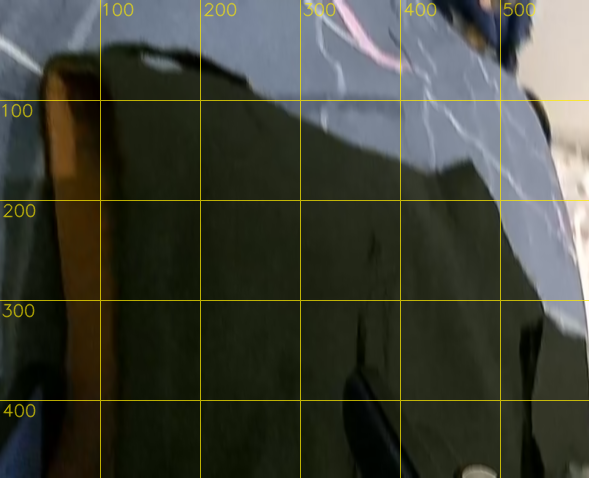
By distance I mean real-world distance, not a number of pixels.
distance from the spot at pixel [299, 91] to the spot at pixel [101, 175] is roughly 5.2 inches
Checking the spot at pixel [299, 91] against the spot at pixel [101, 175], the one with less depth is the spot at pixel [101, 175].
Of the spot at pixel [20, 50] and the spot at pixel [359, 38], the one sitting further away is the spot at pixel [359, 38].
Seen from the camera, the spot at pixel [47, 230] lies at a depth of 4.7 inches.
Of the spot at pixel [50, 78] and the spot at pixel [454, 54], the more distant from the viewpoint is the spot at pixel [454, 54].
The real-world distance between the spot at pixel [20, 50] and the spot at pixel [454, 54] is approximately 16.7 inches.
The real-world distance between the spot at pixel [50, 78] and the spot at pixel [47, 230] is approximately 1.6 inches.
